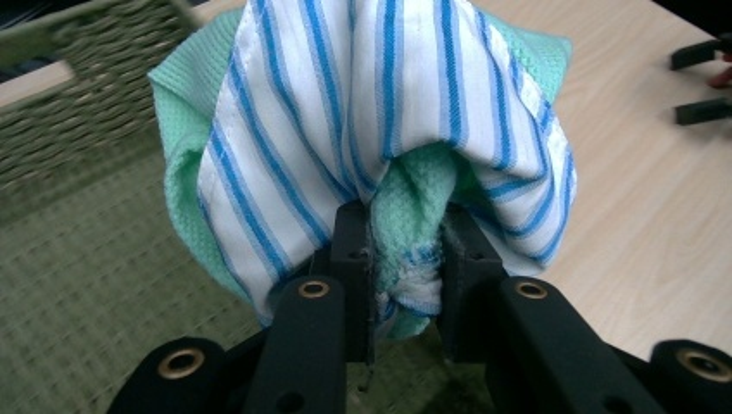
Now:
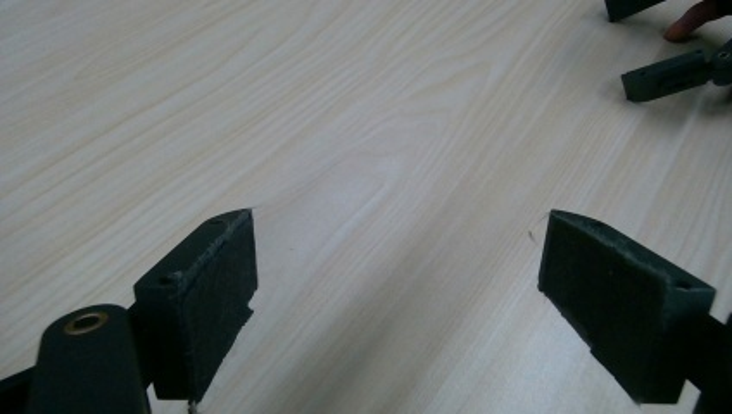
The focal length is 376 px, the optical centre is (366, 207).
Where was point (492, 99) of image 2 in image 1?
[588, 110]
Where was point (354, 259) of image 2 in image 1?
hidden
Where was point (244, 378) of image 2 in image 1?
hidden
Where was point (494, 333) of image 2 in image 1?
[582, 231]
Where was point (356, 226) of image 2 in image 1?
hidden
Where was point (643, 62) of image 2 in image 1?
[689, 99]
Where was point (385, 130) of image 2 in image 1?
hidden
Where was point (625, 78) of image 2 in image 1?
[675, 109]
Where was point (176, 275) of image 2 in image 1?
on the gripper
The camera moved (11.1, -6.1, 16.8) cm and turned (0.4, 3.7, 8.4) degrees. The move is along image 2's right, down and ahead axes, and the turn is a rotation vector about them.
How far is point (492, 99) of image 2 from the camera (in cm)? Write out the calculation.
Match in image 1: (588, 110)
Lens distortion: small
With the camera's turn undone = (588, 110) rotated by (-0.4, -3.7, -8.4) degrees = (541, 87)
Parallax in x = 541 - 492 = 49 px
Pixels from centre = 541 - 366 = 175 px
Depth = (focal length × move right - pixels from centre × move ahead) / parallax = (376 × 11.1 - 175 × 16.8) / 49 = (4173.6 - 2940) / 49 = 1233.6 / 49 = 25.2 cm
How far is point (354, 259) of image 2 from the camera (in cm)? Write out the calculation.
Match in image 1: hidden, so can't triangulate
Depth by eye ≈ 18.6 cm
